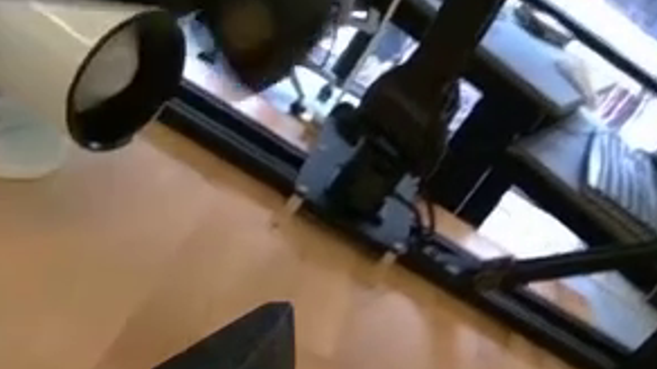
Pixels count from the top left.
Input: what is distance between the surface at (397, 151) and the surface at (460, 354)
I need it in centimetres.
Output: About 20.0 centimetres.
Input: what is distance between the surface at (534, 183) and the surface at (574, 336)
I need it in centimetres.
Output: About 29.6 centimetres.
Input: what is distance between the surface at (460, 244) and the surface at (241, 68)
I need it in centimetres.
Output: About 62.7 centimetres.
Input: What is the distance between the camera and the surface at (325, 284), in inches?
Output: It's about 25.4 inches away.
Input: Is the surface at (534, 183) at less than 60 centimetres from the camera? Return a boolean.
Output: False
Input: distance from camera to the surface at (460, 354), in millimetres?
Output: Maybe 671 millimetres.
